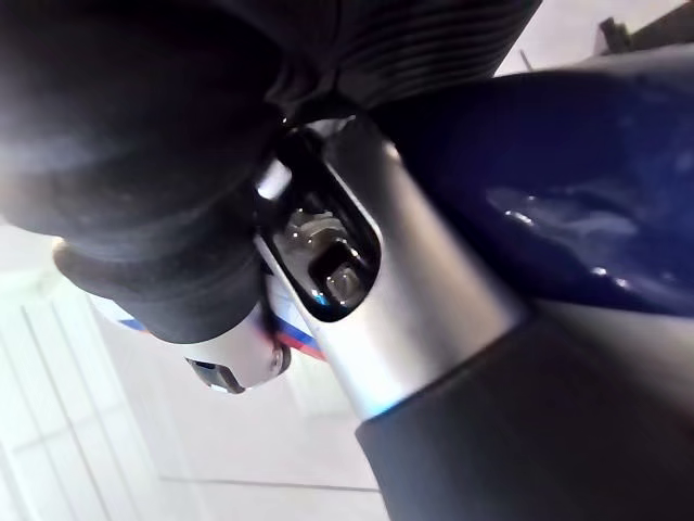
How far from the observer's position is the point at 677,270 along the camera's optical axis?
4.6cm

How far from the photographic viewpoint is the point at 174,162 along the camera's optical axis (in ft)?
0.185

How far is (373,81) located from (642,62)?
51 mm

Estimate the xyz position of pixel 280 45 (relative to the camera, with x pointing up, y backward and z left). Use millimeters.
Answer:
(38, -56, 10)

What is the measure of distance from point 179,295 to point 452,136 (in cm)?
7.3

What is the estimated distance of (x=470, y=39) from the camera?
0.250 feet

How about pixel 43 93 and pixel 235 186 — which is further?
pixel 235 186

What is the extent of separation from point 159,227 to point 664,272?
83 millimetres

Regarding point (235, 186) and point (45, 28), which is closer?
point (45, 28)

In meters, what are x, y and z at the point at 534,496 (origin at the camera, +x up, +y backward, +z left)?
(-0.031, -0.045, -0.027)

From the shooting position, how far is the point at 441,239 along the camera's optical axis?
0.064 meters

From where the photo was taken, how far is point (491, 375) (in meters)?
0.051

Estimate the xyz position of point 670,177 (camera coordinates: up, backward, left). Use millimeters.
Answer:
(14, -48, -50)

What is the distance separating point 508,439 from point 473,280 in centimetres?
2.6

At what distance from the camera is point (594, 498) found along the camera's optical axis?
43 millimetres

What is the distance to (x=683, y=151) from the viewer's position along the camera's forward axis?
0.047 m

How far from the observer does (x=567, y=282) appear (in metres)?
0.056

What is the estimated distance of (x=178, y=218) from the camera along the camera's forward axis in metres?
0.064

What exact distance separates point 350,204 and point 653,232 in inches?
1.98

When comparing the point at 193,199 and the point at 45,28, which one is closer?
the point at 45,28
